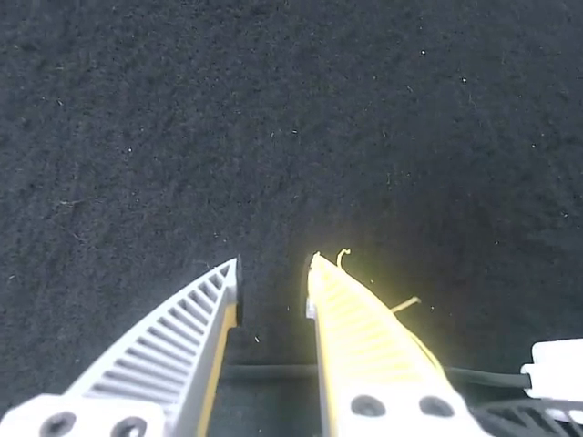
How far from the camera would you say the spot at (296, 297) is? 0.164 m.
What is the distance between the camera and the spot at (419, 360)? 0.081 m.
Tell which is farther away: the spot at (189, 395) or the spot at (490, 127). The spot at (490, 127).
